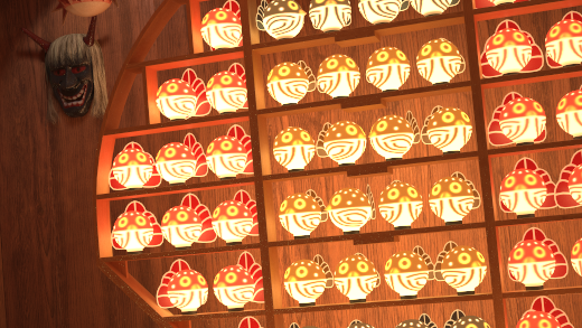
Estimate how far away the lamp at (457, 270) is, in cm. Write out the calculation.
Edges: (438, 253), (481, 280)
Real size: about 15.9 cm
Size in the image = sqrt((481 - 438)^2 + (280 - 253)^2) = 51 px
Focal length: about 990 px
Distance from the camera = focal length * real size / size in the image = 990 * 15.9 / 51 = 308.6 cm
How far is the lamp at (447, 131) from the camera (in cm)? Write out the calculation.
Edges: (421, 129), (472, 129)
Real size: about 16.1 cm
Size in the image = 472 - 421 = 51 px
Distance from the camera = focal length * real size / size in the image = 990 * 16.1 / 51 = 312.5 cm
